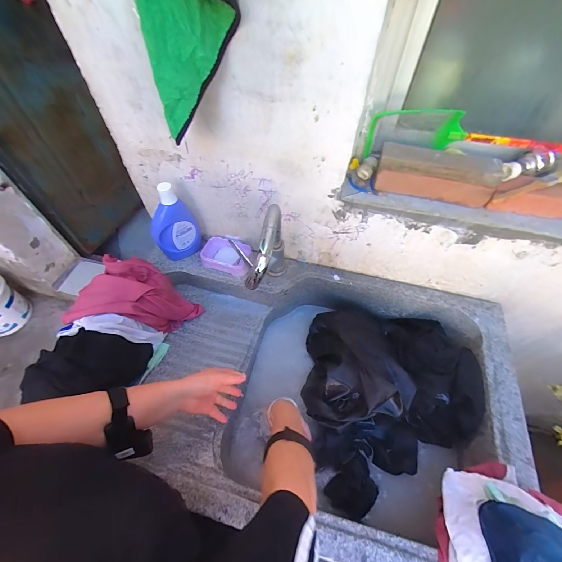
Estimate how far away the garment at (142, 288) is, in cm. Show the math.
Opposite edges: (75, 301), (204, 312)
Actual size ≈ 30.3 cm
Size in the image = √((204 − 75)² + (312 − 301)²) = 129 px
Focal length ≈ 280 px
Depth = focal length × actual size ÷ size in the image = 280 × 30.3 ÷ 129 = 65.8 cm
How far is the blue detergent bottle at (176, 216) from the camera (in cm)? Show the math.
Opposite edges: (156, 186), (200, 249)
Actual size ≈ 18.5 cm
Size in the image = √((200 − 156)² + (249 − 186)²) = 77 px
Depth = focal length × actual size ÷ size in the image = 280 × 18.5 ÷ 77 = 67.3 cm
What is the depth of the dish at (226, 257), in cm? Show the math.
Opposite edges: (199, 253), (248, 268)
Actual size ≈ 13.4 cm
Size in the image = √((248 − 199)² + (268 − 253)²) = 51 px
Depth = focal length × actual size ÷ size in the image = 280 × 13.4 ÷ 51 = 73.6 cm
